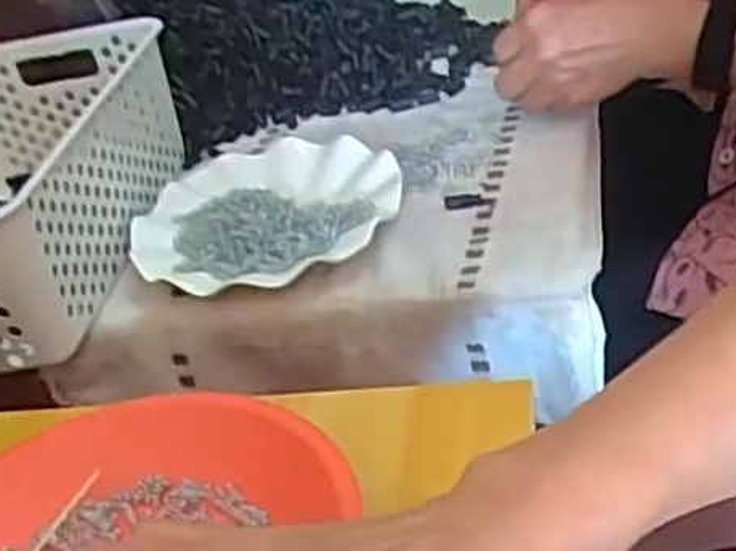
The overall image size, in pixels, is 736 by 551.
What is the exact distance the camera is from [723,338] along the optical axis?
1.146 feet

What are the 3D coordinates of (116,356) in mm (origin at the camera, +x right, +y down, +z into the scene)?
(-163, 53, 669)

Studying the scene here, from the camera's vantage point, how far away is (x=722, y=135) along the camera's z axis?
0.810 metres

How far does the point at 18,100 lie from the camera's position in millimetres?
848

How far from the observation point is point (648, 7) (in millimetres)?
673

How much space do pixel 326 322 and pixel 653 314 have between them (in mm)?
230

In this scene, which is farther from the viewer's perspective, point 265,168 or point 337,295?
point 265,168

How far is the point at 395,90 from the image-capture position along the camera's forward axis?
0.835 meters

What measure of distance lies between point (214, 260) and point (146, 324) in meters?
0.059

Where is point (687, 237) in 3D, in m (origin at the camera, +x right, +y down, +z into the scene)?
(0.230, -0.027, 0.725)

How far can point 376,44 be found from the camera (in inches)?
34.76

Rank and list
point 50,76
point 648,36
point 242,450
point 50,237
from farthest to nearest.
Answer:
point 50,76 → point 648,36 → point 50,237 → point 242,450

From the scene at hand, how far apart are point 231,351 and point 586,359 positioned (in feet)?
0.736

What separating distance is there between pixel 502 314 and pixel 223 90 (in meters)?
0.383

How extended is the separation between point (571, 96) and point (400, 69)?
7.84 inches

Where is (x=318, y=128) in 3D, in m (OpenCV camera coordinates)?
(-0.041, -0.120, 0.838)

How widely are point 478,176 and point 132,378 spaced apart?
26.8 cm

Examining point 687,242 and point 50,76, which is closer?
point 687,242

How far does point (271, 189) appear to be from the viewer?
0.731 m

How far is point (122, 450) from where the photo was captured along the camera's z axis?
0.457m

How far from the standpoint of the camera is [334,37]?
0.889 metres

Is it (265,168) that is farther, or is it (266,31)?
(266,31)

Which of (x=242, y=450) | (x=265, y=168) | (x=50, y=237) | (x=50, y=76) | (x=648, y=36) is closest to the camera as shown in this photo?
(x=242, y=450)
